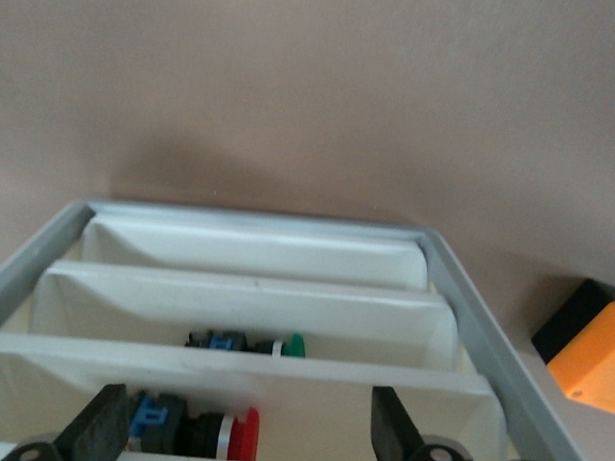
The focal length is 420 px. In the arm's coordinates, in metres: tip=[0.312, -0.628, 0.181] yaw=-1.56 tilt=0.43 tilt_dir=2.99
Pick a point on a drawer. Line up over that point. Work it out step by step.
Drawer: pixel (252, 244)
Going straight down, the gripper lands at: (279, 221)
Error right in the image ~ -0.020 m
Error up in the image ~ -0.016 m
Image right, in the arm's axes = (cos(yaw), sin(yaw)) = (cos(-1.56), sin(-1.56)) = (0.011, -1.000)
Image up, in the arm's axes = (-sin(yaw), cos(yaw)) = (1.000, 0.011)
Move = error right * image right + error up * image up = -0.020 * (0.011, -1.000) + (-0.016) * (1.000, 0.011) = (-0.016, 0.020) m
Target = tip + move = (0.312, -0.628) + (-0.016, 0.020) = (0.296, -0.608) m
Distance to move = sqrt((-0.016)**2 + 0.020**2) = 0.026 m
Lined up already (within 0.02 m)? 0.026 >= 0.02, so no
